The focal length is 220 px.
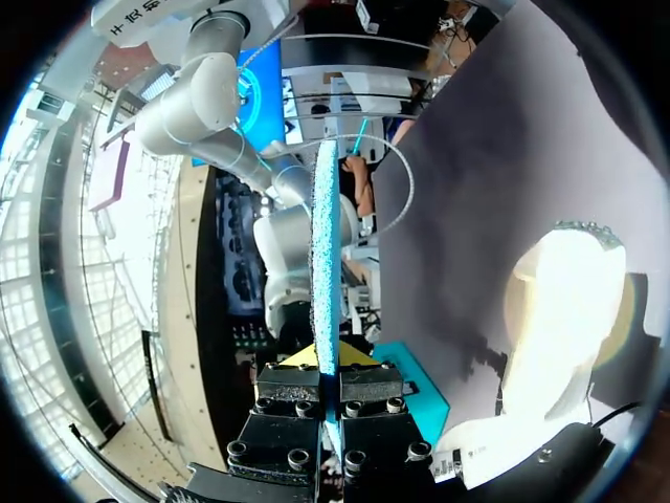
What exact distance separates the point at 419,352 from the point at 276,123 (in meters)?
1.338

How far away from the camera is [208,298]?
4.840 meters

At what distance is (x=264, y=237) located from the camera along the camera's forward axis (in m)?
0.331

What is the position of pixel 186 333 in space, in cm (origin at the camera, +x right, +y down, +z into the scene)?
(-342.9, 180.4, 415.8)

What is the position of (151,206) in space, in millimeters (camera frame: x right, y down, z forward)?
(-4158, -1142, 3715)

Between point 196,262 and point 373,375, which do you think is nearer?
point 373,375

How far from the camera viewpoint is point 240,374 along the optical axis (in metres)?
4.924

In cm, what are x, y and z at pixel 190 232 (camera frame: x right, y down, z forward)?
(-344.0, -59.5, 452.2)

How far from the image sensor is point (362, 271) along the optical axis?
3.053m

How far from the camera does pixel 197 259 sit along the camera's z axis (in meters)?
4.686

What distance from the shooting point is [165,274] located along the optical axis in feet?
13.687

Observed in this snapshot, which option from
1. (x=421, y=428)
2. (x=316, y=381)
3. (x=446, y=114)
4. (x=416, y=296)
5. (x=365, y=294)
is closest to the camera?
(x=316, y=381)

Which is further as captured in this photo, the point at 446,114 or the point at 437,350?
the point at 437,350

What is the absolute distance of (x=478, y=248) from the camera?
0.295m

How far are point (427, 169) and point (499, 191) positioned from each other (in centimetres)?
23.0

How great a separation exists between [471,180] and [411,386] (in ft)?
1.541

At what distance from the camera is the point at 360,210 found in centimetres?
151.4

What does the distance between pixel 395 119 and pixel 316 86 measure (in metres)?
1.443

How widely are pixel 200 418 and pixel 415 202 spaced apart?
20.873 ft

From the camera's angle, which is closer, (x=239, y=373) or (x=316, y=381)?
(x=316, y=381)

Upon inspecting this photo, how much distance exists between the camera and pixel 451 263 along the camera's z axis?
1.256ft

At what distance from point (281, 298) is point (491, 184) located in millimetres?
341

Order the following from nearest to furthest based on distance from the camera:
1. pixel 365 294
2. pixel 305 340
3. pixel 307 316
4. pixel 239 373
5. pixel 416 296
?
pixel 305 340, pixel 307 316, pixel 416 296, pixel 365 294, pixel 239 373
